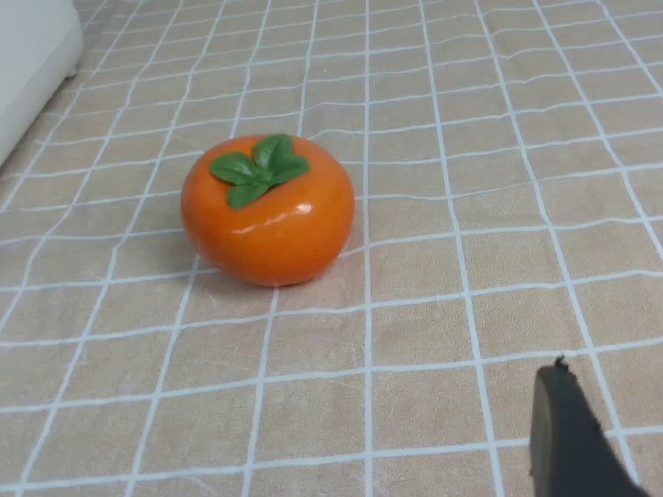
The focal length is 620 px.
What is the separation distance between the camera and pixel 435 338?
0.29 meters

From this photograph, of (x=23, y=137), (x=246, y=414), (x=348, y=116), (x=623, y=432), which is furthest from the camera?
(x=23, y=137)

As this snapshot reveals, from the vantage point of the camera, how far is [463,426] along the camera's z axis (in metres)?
0.25

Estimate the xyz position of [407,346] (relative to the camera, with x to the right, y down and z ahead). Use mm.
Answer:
(35, 46, 287)

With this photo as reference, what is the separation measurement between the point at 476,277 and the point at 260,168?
0.12 meters

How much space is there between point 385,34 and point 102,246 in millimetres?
300

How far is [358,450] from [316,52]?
1.245 feet

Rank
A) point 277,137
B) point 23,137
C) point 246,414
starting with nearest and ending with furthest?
point 246,414 → point 277,137 → point 23,137

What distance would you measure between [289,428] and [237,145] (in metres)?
0.15

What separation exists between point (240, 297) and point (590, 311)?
0.576 ft

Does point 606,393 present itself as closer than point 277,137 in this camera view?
Yes

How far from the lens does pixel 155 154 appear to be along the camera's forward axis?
18.17 inches

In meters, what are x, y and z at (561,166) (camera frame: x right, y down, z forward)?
(0.135, -0.049, 0.362)

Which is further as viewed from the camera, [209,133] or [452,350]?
[209,133]

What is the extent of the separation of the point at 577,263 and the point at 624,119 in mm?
136

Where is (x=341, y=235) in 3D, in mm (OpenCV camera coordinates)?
(5, -7, 312)

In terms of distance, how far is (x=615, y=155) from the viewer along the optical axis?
0.36m

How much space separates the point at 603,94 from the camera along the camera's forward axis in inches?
16.12

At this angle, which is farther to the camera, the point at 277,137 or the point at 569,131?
the point at 569,131

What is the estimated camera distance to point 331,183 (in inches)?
12.08

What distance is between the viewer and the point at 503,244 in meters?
0.32

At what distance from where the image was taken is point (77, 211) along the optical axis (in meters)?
0.42

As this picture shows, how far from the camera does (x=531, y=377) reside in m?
0.26
